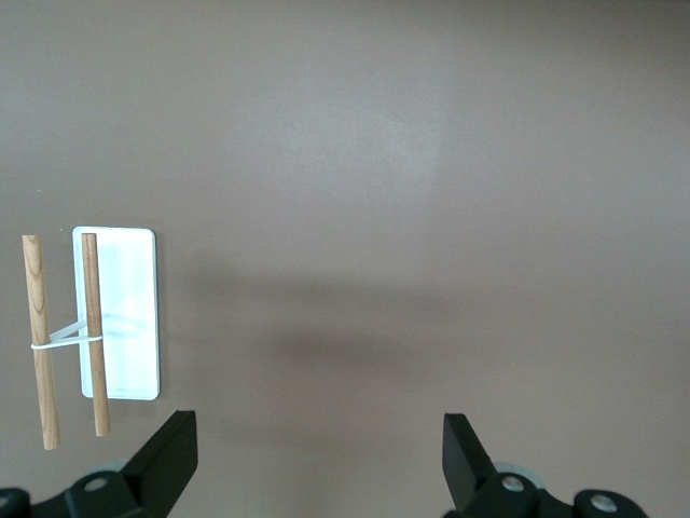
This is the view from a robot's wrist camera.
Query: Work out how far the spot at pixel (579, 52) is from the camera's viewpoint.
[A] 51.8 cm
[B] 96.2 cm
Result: [A]
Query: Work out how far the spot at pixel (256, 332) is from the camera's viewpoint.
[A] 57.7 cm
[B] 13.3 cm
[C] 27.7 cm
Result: [A]
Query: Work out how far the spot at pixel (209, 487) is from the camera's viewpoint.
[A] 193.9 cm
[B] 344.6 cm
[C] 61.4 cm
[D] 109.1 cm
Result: [C]
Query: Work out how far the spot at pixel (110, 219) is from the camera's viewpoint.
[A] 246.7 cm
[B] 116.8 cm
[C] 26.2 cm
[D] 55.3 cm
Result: [D]
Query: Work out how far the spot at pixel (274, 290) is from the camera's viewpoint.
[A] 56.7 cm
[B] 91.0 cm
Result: [A]
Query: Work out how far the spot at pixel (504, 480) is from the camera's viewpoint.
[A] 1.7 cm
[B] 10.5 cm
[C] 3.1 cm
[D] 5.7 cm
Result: [B]
